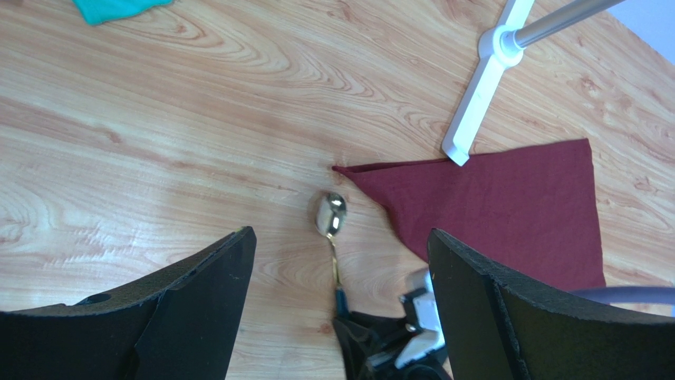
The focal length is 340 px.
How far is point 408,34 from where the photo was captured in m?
0.42

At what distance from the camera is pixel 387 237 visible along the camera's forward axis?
401mm

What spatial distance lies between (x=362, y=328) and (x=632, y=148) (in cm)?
65.3

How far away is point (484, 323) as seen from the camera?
89 millimetres

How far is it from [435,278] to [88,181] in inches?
11.30

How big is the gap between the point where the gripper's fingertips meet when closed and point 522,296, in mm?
84

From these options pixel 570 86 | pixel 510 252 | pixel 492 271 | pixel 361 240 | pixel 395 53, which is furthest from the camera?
pixel 570 86

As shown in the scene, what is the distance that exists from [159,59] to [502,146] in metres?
0.43

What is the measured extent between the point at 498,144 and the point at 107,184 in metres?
0.47

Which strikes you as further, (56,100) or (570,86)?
(570,86)

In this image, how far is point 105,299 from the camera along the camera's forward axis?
2.79 inches

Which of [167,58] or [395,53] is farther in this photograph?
[395,53]

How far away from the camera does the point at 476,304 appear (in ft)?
0.31

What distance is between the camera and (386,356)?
25.3cm

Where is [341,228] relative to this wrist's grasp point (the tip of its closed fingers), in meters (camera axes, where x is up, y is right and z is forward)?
(-0.020, 0.000, 0.224)

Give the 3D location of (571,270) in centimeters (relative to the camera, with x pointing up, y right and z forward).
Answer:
(-12.5, 37.0, 54.7)

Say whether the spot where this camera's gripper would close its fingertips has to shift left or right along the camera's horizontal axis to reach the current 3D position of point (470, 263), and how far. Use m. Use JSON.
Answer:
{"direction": "right", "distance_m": 0.039}

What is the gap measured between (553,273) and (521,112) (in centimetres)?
25.2

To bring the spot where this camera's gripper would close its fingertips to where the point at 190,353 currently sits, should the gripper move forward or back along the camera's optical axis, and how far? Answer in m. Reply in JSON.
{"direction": "back", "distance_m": 0.063}

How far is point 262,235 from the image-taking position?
339 millimetres

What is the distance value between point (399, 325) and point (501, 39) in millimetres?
393

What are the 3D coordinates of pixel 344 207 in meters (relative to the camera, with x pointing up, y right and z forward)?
(-0.015, 0.002, 0.367)

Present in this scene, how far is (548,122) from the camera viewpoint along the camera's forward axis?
0.53 meters

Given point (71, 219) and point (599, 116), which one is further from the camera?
point (599, 116)

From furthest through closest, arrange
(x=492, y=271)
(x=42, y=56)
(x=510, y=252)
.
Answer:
(x=510, y=252)
(x=42, y=56)
(x=492, y=271)

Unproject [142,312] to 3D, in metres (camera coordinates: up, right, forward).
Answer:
(-0.023, -0.039, 0.065)

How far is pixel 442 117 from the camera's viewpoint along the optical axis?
1.442 feet
